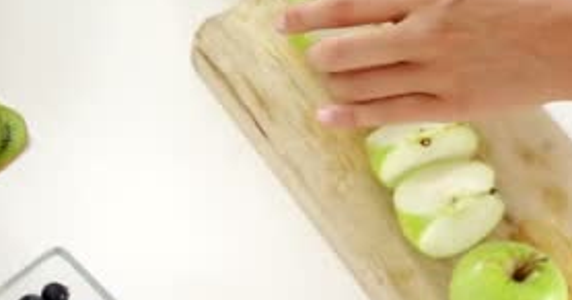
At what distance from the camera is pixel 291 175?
0.99 metres

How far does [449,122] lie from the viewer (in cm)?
97

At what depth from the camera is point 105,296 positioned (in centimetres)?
86

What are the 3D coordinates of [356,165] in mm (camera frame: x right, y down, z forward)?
(60, 13, 998)

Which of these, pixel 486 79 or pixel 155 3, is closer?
pixel 486 79

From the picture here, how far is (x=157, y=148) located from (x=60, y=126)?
82mm

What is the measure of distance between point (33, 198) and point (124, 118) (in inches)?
4.0

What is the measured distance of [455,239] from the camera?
94 cm

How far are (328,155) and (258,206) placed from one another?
0.24ft

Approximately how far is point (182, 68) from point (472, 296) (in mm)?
330

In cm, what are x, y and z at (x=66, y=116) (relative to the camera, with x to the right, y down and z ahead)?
(-18, -3, 101)

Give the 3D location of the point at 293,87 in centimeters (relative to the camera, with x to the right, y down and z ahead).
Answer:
(1, -5, 103)

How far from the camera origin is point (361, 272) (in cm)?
96

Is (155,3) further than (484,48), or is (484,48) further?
(155,3)

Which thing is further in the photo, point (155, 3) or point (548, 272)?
point (155, 3)

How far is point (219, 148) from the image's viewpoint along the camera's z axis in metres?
1.01

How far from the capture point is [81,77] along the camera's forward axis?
40.4 inches

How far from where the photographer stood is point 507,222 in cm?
98

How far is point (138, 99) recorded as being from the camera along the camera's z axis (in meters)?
1.02

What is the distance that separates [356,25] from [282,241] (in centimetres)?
19

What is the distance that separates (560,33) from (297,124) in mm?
246
